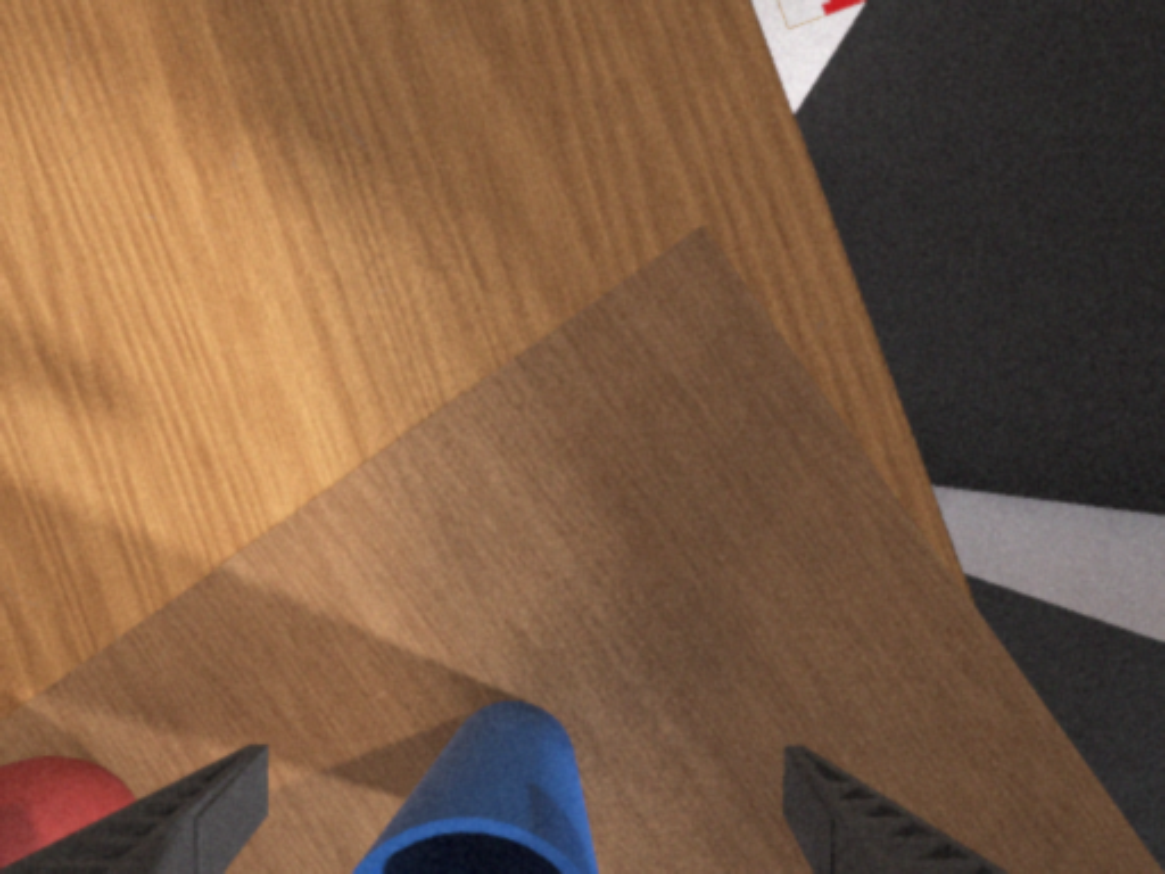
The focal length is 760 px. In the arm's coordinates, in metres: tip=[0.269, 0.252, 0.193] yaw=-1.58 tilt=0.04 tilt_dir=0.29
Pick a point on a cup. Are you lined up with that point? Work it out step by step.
Cup: at (494, 795)
Where the gripper would land: (551, 633)
Offset right in the picture: about -0.010 m
Offset up in the picture: about -0.016 m
Picture right, in the arm's axes = (cos(yaw), sin(yaw)) = (cos(-1.58), sin(-1.58)) = (-0.009, -1.000)
Picture up, in the arm's axes = (-sin(yaw), cos(yaw)) = (1.000, -0.009)
Move = offset right * picture right + offset up * picture up = -0.010 * (-0.009, -1.000) + (-0.016) * (1.000, -0.009) = (-0.016, 0.010) m
Target = tip + move = (0.269, 0.252) + (-0.016, 0.010) = (0.253, 0.262) m
Length of the move = sqrt((-0.016)^2 + 0.010^2) = 0.019 m
Lined up (within 0.02 m)? 0.019 < 0.02, so yes
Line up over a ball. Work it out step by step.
Ball: at (53, 802)
Where the gripper would land: (551, 633)
Offset right in the picture: about -0.150 m
Offset up in the picture: about -0.040 m
Picture right, in the arm's axes = (cos(yaw), sin(yaw)) = (cos(-1.58), sin(-1.58)) = (-0.009, -1.000)
Picture up, in the arm's axes = (-sin(yaw), cos(yaw)) = (1.000, -0.009)
Move = offset right * picture right + offset up * picture up = -0.150 * (-0.009, -1.000) + (-0.040) * (1.000, -0.009) = (-0.039, 0.150) m
Target = tip + move = (0.269, 0.252) + (-0.039, 0.150) = (0.230, 0.402) m
Length of the move = sqrt((-0.039)^2 + 0.150^2) = 0.155 m
Already lined up (within 0.02 m)? 0.155 >= 0.02, so no
